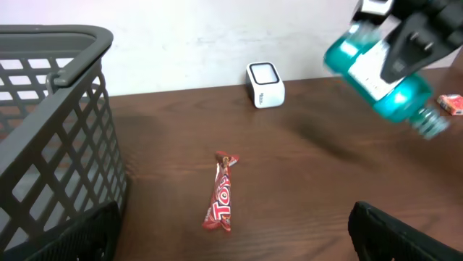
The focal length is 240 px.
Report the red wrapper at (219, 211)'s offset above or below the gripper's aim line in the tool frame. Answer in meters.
0.212m down.
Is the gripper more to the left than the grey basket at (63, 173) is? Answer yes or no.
No.
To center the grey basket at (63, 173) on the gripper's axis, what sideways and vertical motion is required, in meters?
0.160m to the left, then 0.060m down.
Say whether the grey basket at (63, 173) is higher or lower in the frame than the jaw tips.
Higher.
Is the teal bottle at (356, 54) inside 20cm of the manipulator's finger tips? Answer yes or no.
No.
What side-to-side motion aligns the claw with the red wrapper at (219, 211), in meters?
0.022m to the left.
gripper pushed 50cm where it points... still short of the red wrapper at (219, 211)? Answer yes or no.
No.
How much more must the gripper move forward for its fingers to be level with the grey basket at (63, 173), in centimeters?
About 10.8cm.
